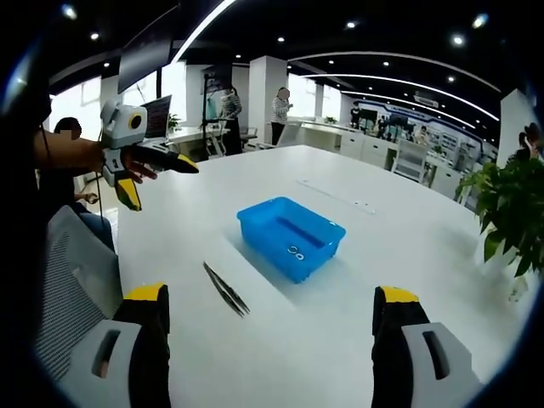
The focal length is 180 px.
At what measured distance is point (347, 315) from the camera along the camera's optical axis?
0.668 ft

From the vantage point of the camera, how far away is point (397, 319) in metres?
0.060

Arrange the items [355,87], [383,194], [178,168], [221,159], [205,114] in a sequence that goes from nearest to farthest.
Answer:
[178,168], [383,194], [221,159], [205,114], [355,87]

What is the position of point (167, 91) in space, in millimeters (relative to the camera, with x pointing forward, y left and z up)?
(2936, 2409, 2661)

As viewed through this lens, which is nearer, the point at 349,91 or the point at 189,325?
the point at 189,325

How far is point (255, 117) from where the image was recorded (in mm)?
3987

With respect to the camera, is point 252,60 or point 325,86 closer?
point 252,60

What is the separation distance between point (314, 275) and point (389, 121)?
5283mm

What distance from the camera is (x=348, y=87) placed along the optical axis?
5.062 m

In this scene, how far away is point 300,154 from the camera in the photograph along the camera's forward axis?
1.010 metres

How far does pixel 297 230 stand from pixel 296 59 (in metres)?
4.768

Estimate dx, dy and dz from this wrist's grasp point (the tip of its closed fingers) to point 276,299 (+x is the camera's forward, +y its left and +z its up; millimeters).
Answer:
(107, -1, -70)

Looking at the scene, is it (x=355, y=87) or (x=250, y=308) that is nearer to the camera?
(x=250, y=308)

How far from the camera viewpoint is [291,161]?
864mm

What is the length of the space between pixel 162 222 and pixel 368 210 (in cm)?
54.9

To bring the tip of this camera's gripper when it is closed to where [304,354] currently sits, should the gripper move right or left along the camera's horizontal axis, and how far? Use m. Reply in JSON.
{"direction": "right", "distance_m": 0.034}

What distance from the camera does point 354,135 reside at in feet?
7.695

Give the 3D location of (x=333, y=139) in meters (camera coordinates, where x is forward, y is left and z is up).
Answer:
(3.220, -1.192, 1.337)

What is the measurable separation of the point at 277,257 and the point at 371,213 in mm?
326

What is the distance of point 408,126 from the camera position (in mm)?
3467

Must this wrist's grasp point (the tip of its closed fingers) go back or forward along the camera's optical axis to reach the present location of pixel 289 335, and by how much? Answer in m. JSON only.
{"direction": "forward", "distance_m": 0.058}

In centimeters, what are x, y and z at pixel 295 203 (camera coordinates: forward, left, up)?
(37.1, -4.6, 0.8)

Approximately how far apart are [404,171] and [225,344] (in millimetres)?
2645

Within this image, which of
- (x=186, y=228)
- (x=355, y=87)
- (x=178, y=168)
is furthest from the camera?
(x=355, y=87)

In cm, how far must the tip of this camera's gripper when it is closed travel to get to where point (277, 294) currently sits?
13.2

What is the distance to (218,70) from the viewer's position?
1450 millimetres

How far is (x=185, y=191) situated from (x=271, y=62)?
14.289ft
